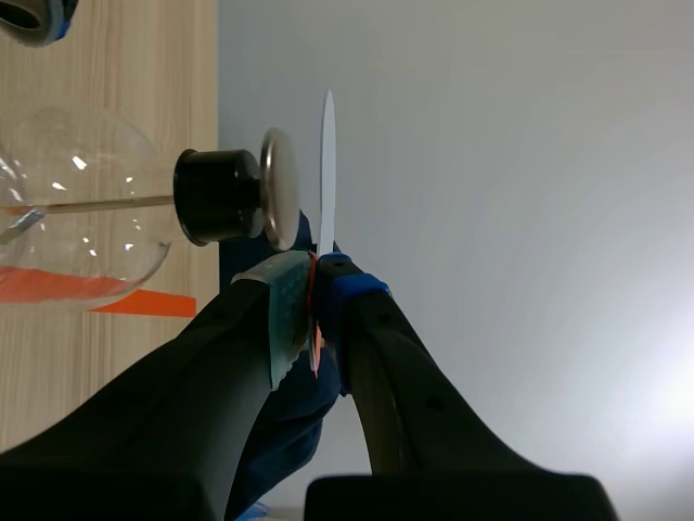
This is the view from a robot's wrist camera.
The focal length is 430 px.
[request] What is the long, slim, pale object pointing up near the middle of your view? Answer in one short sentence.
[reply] It is a thin, pointed, white blade-like object.
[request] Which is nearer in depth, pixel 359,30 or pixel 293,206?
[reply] pixel 293,206
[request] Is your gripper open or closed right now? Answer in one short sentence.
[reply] My gripper is closed, with its fingers pinched together.
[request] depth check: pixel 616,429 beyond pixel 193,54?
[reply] yes
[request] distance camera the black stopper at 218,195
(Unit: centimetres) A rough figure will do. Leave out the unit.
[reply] 16
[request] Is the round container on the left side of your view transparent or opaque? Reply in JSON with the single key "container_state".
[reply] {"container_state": "transparent"}
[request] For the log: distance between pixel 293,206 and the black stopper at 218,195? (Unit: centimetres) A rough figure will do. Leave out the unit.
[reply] 3
